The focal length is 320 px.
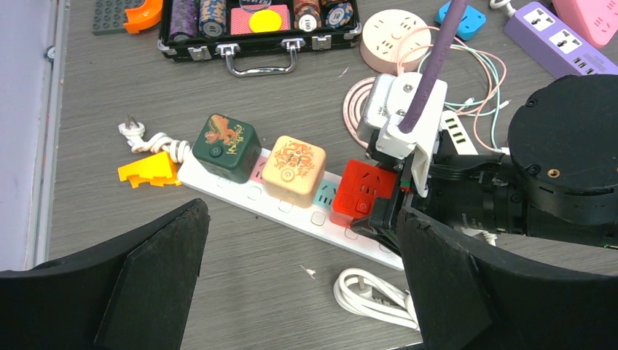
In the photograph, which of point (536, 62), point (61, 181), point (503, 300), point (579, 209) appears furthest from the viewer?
point (536, 62)

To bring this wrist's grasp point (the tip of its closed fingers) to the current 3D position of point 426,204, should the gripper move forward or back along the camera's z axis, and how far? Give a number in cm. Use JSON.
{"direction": "forward", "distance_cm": 7.3}

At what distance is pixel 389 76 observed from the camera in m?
0.19

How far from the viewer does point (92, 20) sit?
0.52m

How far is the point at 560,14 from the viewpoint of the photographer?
48.1cm

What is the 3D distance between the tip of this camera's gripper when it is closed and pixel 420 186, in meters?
0.10

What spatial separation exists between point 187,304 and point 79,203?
39.0 cm

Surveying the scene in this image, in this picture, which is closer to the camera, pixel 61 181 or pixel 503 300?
pixel 503 300

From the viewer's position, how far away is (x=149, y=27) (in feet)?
1.66

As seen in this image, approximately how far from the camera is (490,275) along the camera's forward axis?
75 millimetres

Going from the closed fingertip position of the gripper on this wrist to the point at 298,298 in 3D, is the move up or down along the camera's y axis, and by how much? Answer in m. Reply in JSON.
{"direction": "down", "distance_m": 0.126}

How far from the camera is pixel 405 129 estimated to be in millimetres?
163

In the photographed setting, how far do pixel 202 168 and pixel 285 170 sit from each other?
129 millimetres

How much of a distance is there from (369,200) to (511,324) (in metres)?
0.25

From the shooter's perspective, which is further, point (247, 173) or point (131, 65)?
point (131, 65)

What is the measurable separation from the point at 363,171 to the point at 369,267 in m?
0.13

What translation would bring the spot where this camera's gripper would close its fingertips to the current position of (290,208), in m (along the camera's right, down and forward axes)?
(-0.019, 0.020, 0.226)

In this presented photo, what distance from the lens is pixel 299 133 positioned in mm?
442

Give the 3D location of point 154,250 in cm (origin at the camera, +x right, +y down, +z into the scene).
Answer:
(-4.7, 2.3, 9.5)

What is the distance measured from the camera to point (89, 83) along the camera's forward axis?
0.48m

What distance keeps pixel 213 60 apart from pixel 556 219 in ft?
1.54

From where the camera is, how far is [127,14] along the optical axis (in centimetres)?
49.2

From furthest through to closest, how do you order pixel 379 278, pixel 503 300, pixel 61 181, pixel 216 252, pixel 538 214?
pixel 61 181 → pixel 216 252 → pixel 379 278 → pixel 538 214 → pixel 503 300

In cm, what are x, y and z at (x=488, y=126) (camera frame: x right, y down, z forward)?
(25.2, -6.9, 43.9)

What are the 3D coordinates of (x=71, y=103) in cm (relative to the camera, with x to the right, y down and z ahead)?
(-35.8, -10.9, 46.8)

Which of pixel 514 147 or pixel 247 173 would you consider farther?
pixel 247 173

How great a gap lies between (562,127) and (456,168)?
0.08m
